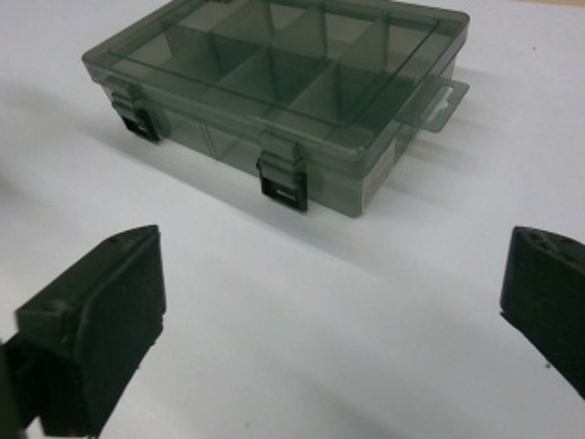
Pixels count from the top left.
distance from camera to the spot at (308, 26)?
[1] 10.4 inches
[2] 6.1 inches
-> [1]
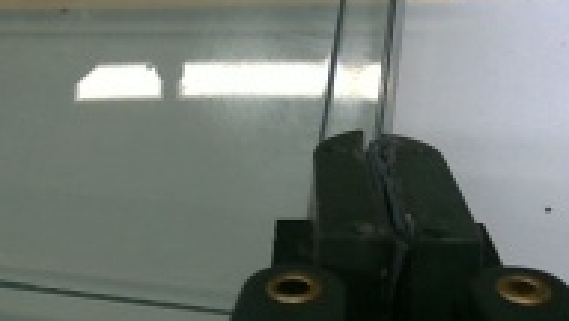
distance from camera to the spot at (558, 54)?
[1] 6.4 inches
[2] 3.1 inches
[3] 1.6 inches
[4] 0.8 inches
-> [1]
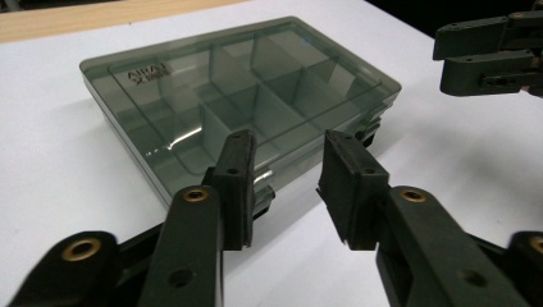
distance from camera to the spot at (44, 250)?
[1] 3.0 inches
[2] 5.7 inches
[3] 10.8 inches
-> [2]
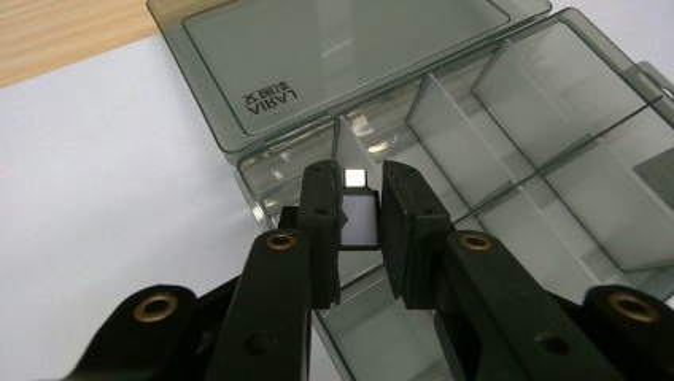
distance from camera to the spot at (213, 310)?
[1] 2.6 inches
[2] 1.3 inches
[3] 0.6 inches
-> [1]
